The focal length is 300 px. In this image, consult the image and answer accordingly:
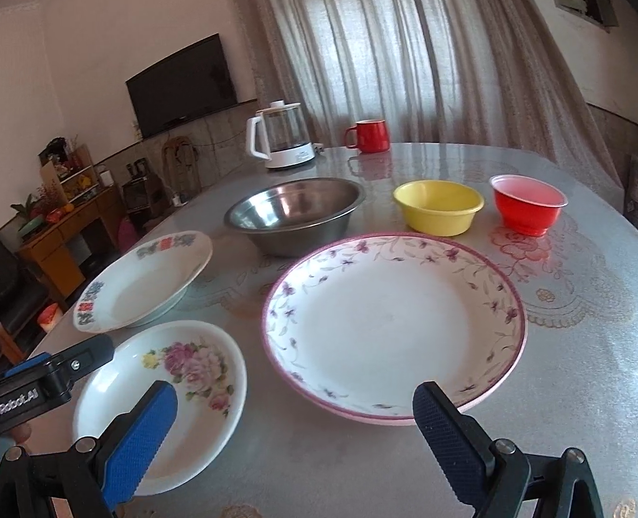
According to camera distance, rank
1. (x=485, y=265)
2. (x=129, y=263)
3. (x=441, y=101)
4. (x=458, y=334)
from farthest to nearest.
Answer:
(x=441, y=101) → (x=129, y=263) → (x=485, y=265) → (x=458, y=334)

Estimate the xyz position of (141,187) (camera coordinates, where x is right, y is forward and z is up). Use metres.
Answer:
(-1.563, 2.248, 0.689)

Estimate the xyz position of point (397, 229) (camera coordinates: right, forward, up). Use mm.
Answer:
(98, 361, 39)

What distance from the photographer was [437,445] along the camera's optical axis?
0.075 metres

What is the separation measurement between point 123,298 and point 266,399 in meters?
0.257

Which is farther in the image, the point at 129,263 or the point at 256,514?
the point at 129,263

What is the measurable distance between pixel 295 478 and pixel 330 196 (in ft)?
1.093

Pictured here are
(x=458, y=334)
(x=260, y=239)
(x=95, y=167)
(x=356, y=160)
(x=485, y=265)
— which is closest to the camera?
(x=458, y=334)

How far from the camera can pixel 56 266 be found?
1.782 m

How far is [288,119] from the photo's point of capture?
2.219ft

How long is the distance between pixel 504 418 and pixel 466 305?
0.103 metres

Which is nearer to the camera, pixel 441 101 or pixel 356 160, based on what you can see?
pixel 356 160

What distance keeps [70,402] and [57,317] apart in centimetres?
220.5

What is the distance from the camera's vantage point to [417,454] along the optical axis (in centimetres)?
13.5

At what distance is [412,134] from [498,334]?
1813 millimetres

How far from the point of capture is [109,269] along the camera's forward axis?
13.39 inches

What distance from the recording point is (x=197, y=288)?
0.318m

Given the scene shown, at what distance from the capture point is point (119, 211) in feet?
8.064

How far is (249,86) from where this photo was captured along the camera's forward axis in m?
1.784

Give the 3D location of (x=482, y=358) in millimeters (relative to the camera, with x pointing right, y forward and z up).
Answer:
(115, 172, -64)

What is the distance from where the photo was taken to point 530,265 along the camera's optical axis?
0.261 meters

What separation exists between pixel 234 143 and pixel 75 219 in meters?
1.620

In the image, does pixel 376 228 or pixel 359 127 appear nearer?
pixel 376 228
